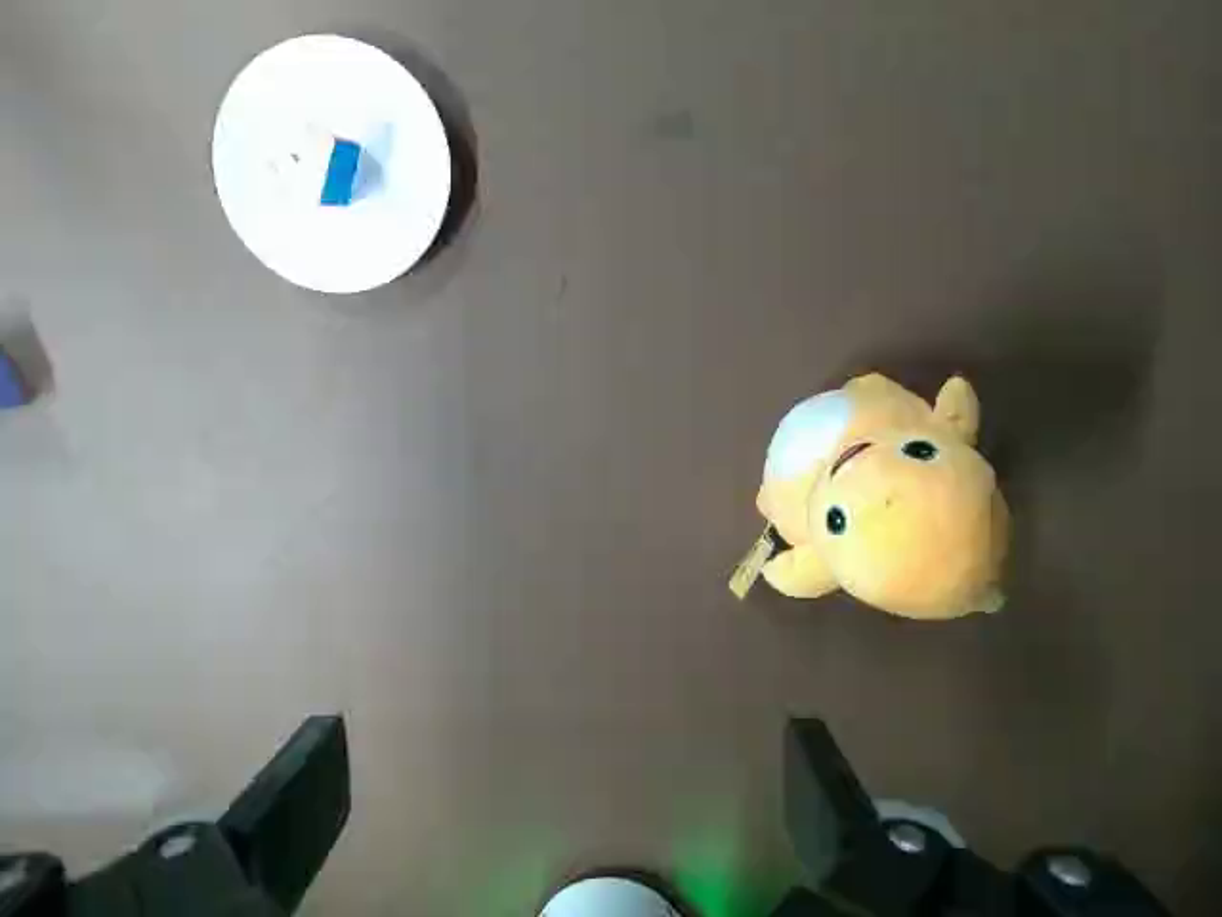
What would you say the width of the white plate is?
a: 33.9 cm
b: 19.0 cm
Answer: b: 19.0 cm
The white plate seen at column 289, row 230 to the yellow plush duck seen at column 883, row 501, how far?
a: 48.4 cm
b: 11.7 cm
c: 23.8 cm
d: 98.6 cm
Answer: a: 48.4 cm
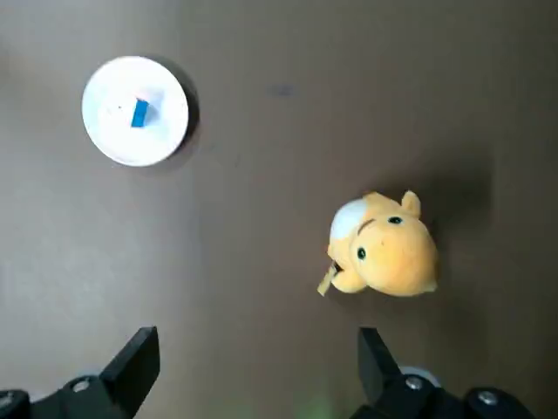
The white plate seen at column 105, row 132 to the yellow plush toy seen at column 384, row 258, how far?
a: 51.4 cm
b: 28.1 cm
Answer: a: 51.4 cm
